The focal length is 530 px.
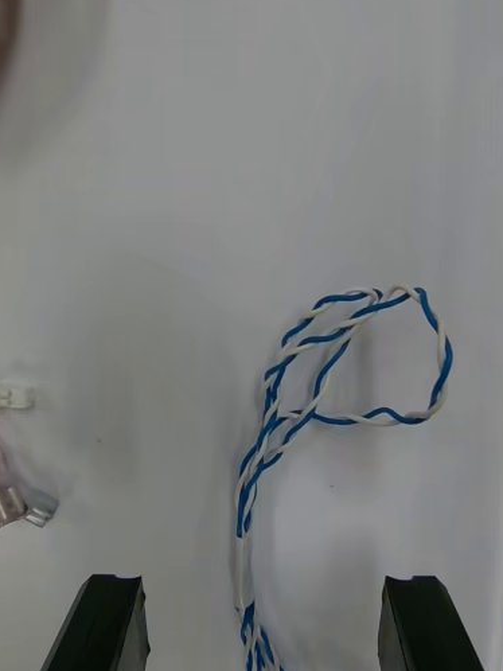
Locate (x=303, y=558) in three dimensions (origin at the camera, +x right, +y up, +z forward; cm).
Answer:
(1.3, -5.5, 12.9)

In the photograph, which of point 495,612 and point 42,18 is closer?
point 42,18

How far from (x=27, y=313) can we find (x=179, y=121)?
0.174ft

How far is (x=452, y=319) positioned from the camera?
115 mm

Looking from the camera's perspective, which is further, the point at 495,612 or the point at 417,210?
the point at 495,612

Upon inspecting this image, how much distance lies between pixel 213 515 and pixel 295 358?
0.143 ft

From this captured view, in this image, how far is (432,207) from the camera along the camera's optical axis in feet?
0.359

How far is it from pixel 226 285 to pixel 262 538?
0.062 metres

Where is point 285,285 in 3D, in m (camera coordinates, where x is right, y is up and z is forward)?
(0.007, 0.011, 0.114)

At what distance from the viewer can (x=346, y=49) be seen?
10.3cm

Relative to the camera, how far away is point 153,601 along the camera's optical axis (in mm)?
134

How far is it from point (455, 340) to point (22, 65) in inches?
4.20

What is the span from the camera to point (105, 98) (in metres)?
0.107

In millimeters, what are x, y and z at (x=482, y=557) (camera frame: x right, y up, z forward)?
(57, -54, 128)

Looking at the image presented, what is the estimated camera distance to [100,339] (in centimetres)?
11.8

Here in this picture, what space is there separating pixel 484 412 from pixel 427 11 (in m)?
0.085

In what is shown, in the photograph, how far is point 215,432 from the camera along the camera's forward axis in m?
0.123

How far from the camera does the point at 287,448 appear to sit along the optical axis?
4.83 inches

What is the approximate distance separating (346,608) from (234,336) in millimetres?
75

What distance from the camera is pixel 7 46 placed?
0.105 m

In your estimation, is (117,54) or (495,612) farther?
(495,612)
